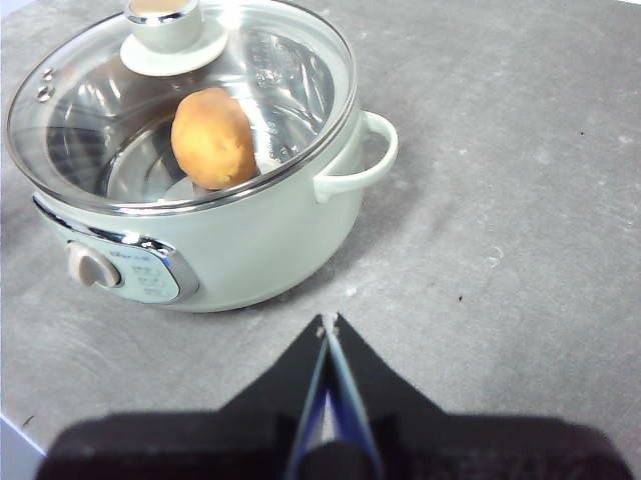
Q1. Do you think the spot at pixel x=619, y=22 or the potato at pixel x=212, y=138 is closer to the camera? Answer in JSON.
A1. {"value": "potato at pixel x=212, y=138"}

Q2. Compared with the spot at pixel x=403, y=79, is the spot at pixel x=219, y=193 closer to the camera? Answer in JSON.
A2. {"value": true}

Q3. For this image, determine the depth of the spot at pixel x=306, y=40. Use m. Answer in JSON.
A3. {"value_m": 0.360}

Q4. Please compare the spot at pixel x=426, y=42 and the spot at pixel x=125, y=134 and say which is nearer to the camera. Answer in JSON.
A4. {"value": "spot at pixel x=125, y=134"}

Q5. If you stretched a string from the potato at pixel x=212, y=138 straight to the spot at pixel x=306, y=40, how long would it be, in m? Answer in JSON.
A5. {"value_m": 0.111}

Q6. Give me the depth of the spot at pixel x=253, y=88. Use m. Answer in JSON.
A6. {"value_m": 0.402}

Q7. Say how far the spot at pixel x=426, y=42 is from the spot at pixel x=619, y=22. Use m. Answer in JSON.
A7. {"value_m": 0.250}

